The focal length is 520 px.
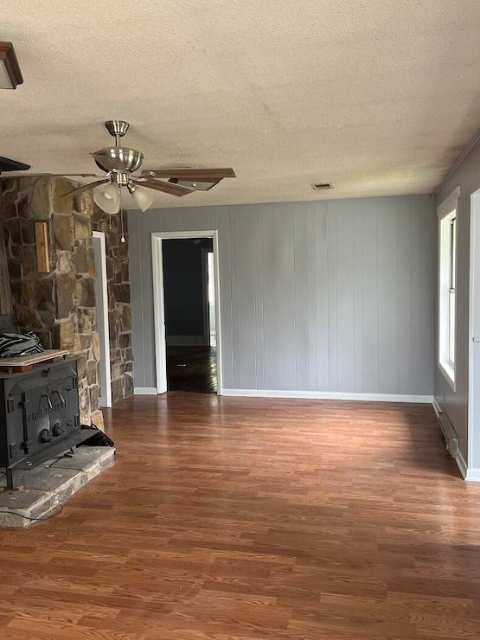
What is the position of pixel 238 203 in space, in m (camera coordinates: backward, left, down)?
(-6.06, 0.02, -1.35)

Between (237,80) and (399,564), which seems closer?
(237,80)

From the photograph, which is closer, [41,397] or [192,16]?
[192,16]

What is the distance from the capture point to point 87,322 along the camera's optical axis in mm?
4644

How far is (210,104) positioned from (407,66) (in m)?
0.93

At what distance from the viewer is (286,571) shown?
2.66 m

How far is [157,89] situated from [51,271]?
226 cm

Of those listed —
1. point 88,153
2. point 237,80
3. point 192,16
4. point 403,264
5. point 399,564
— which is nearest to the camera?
point 192,16

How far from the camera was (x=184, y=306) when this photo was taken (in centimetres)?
1070

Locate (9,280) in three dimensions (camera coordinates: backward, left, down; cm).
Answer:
(-416, 182, -31)

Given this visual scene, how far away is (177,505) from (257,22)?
283 centimetres

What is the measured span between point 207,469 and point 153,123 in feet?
8.37

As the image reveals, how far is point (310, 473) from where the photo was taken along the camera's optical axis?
3923mm

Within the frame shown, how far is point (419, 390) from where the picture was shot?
589 centimetres

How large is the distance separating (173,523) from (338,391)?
333 cm

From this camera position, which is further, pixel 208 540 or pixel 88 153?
pixel 88 153

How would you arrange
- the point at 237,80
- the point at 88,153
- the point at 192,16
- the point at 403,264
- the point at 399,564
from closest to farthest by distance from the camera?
the point at 192,16 → the point at 237,80 → the point at 399,564 → the point at 88,153 → the point at 403,264

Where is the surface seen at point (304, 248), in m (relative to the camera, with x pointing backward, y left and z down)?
(-6.03, -0.75, -0.82)

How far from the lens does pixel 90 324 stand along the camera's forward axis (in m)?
4.69

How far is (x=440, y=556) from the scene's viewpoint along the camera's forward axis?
2.76 m

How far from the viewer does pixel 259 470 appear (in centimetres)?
401

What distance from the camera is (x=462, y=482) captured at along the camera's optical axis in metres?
3.71

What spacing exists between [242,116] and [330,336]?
3.70 m
